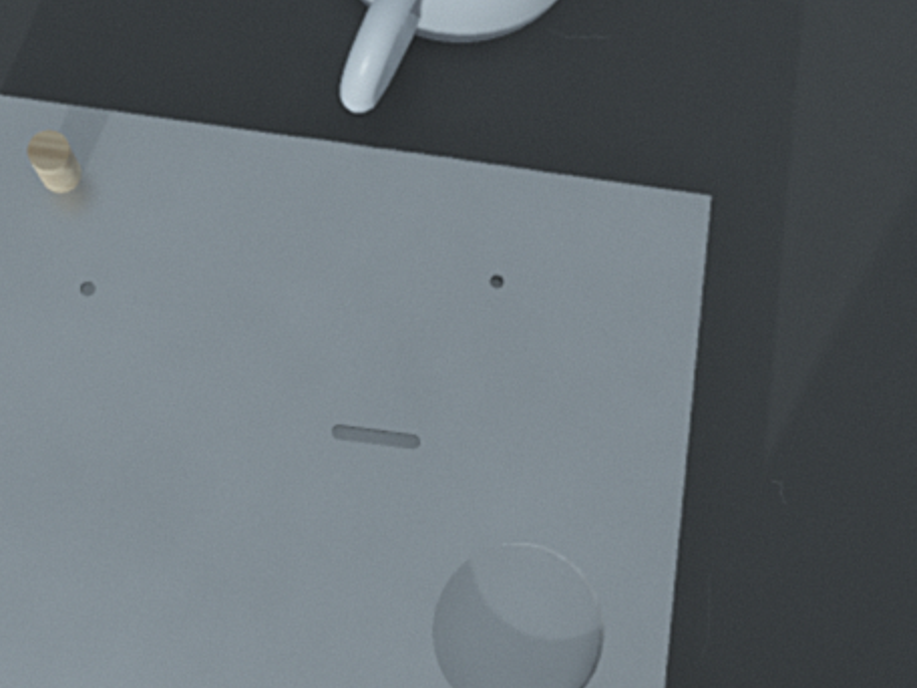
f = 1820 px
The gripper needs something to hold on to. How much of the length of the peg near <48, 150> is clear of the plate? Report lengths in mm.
26 mm

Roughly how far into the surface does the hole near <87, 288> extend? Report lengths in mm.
3 mm

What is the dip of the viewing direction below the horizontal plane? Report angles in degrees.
81°

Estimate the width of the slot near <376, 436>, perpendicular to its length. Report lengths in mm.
4 mm

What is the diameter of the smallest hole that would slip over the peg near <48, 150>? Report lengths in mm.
11 mm

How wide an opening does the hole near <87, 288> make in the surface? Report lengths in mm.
4 mm

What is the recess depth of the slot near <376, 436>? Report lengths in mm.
5 mm

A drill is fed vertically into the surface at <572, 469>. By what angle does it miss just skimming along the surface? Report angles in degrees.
90°

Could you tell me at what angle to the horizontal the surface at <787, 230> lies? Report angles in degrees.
0°

